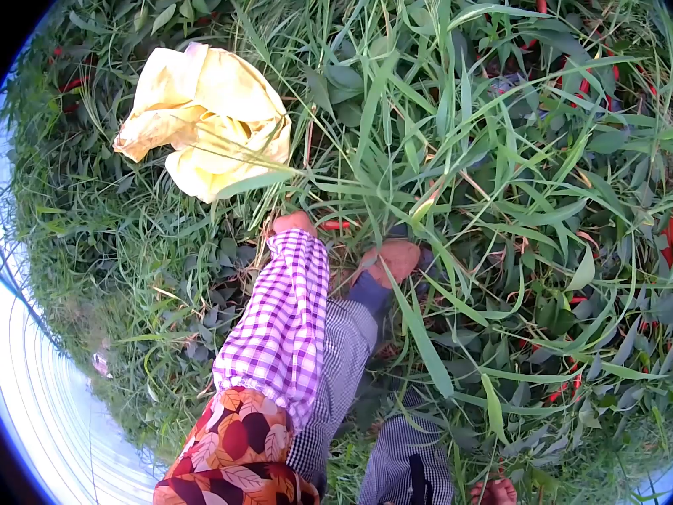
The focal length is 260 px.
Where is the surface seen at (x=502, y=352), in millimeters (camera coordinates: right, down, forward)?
(232, 143, 291)

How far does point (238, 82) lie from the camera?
0.304 metres

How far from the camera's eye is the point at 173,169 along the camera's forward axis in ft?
1.348

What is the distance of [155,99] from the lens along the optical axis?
0.281 metres

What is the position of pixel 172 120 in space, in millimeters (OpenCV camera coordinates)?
(-276, -214, 320)

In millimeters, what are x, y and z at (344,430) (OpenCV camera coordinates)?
(12, 477, 574)

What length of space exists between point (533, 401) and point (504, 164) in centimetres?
50.1

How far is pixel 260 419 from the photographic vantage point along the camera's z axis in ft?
0.515

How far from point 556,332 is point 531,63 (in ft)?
1.684

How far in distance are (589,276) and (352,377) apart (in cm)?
41.4

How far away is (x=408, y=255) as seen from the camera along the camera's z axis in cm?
42.9

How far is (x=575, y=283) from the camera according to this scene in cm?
19.8

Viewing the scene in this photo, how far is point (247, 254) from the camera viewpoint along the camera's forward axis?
0.623 meters

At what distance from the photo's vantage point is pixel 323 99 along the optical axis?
0.315m

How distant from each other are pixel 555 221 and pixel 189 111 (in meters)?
0.539

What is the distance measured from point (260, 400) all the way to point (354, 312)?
0.977 ft

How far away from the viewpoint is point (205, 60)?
25.4 cm
